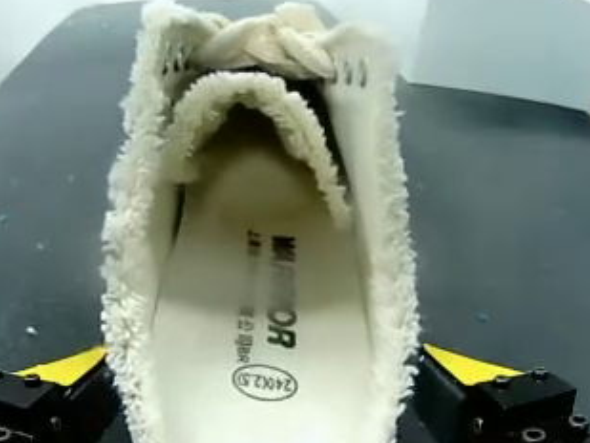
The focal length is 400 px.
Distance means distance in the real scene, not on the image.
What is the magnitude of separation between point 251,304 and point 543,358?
13.1 cm

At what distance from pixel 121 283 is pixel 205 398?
0.036m

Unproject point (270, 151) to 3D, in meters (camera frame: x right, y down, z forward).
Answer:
(-0.010, -0.027, 0.157)

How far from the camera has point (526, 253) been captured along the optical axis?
0.649ft

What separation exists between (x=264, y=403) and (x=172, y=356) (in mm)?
27

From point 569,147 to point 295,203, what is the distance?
1.047 ft

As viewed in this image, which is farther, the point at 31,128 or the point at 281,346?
the point at 31,128

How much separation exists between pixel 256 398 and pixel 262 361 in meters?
0.011

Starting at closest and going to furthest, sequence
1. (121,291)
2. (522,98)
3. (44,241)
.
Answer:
(121,291) < (44,241) < (522,98)

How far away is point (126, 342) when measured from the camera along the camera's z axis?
0.082 m

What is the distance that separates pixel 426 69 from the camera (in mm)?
353

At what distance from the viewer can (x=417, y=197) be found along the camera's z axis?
0.222 meters

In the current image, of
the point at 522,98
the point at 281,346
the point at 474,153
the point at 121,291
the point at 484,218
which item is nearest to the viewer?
the point at 121,291

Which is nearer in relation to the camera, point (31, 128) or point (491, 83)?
point (31, 128)

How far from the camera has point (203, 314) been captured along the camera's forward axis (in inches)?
4.43

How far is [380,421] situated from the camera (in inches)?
3.39

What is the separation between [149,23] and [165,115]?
1.07 inches

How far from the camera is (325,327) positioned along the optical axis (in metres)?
0.113

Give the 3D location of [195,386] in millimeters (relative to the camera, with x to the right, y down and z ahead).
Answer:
(-25, 42, 95)

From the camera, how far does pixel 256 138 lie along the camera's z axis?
157 millimetres

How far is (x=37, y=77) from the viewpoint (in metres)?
0.303

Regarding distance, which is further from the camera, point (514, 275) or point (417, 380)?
point (514, 275)

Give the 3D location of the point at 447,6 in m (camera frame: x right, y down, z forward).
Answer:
(0.142, -0.194, 0.312)
